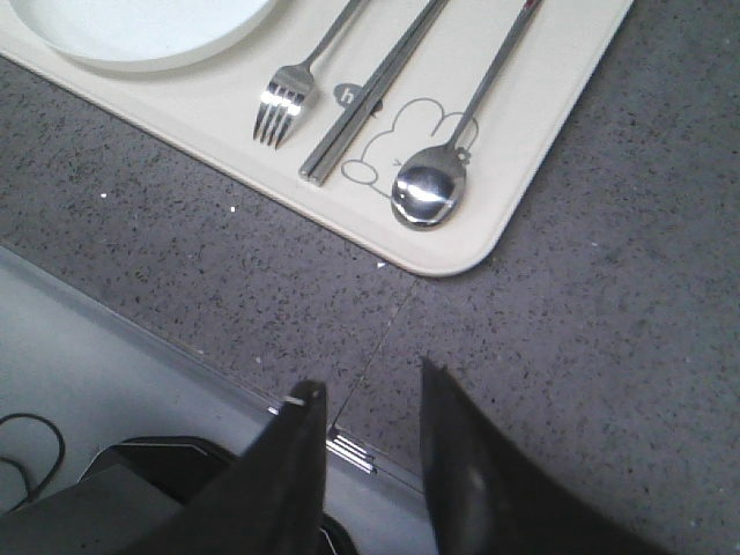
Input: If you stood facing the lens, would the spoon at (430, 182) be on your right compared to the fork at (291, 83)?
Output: no
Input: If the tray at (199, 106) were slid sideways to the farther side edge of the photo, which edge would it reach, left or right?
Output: right
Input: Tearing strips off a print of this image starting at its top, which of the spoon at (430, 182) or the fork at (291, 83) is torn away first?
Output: the fork
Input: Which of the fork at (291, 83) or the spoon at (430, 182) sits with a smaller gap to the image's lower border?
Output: the spoon
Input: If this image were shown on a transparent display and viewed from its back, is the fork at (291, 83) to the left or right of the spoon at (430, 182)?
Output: right
